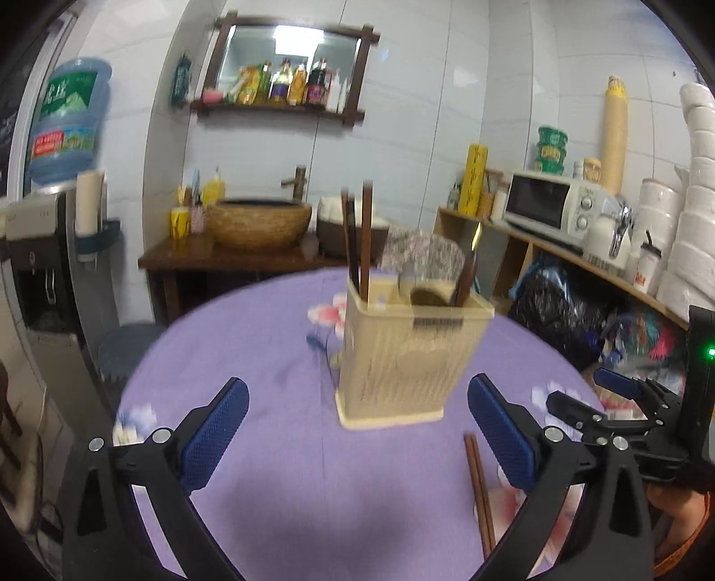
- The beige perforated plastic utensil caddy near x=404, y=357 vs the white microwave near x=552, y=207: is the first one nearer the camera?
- Yes
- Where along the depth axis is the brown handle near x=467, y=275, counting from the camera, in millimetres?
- It's about 287 mm away.
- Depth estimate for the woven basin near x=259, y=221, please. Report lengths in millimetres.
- That's 751 mm.
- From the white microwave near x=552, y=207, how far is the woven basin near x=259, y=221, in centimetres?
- Approximately 101.9 cm.
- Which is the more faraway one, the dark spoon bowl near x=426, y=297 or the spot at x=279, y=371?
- The farther one is the spot at x=279, y=371.
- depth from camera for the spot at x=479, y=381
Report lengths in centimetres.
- 10.2 cm, roughly.
